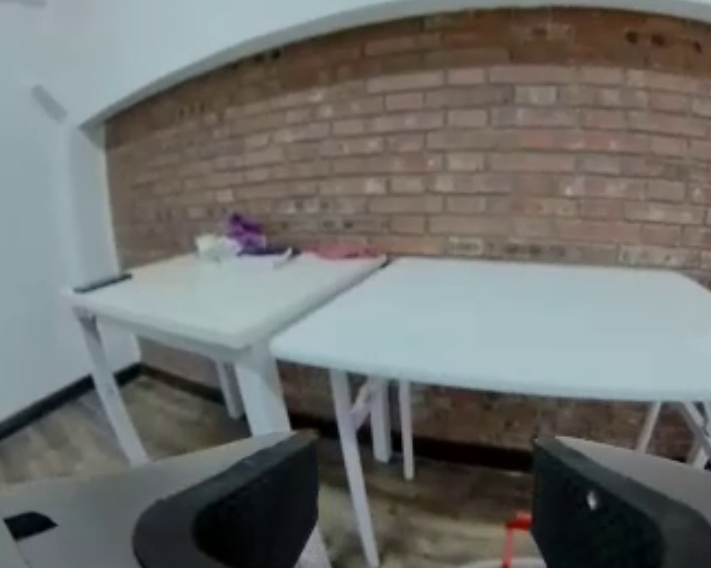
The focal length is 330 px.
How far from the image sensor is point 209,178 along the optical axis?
1259mm

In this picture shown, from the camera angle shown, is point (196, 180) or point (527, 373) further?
point (196, 180)

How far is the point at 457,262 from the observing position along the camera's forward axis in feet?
2.907

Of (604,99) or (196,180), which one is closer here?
(604,99)

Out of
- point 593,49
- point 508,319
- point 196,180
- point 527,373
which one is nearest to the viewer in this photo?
point 527,373

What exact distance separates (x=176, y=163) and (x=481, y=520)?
174.4 centimetres

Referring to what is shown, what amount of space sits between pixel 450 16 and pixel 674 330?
0.922 meters

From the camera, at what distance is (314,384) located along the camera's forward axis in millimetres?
1290

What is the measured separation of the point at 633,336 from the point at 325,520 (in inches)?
39.67

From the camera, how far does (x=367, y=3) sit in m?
0.693

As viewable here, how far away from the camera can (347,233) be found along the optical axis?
1043 millimetres

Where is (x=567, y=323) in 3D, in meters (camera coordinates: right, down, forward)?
(0.319, 0.062, 0.437)

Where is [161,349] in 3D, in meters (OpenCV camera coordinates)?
(-1.079, 0.356, 1.753)

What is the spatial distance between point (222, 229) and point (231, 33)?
2.268 ft

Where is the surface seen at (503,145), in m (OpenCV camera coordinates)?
(0.376, -0.366, 0.769)

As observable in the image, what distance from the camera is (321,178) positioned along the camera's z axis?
1.037 meters

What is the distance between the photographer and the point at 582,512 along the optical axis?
57 mm

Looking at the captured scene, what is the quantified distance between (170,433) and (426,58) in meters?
1.768

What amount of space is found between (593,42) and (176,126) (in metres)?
1.514

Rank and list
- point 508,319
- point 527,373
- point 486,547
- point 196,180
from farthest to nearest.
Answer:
point 196,180, point 486,547, point 508,319, point 527,373

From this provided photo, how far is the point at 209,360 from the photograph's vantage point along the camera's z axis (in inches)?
61.42

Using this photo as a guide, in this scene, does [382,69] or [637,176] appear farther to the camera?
[382,69]

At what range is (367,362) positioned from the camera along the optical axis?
403 millimetres
